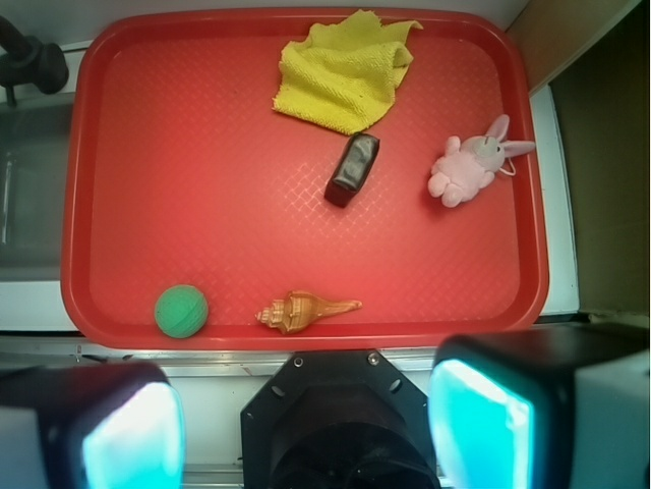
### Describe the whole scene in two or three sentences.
A red tray holds a crumpled yellow cloth, a small dark block, a pink plush rabbit, a green ball and an orange-brown spiral shell. Part of a sink with a dark tap is visible on the left. Black gripper parts and two bright bluish glowing areas show along the bottom edge.

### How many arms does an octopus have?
Eight arms

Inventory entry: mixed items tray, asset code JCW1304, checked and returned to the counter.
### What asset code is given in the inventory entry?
The asset code is JCW1304.

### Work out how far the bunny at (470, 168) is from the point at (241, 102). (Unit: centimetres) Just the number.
20.5

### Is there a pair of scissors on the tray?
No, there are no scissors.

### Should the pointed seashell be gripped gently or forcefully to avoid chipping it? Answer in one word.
Gently

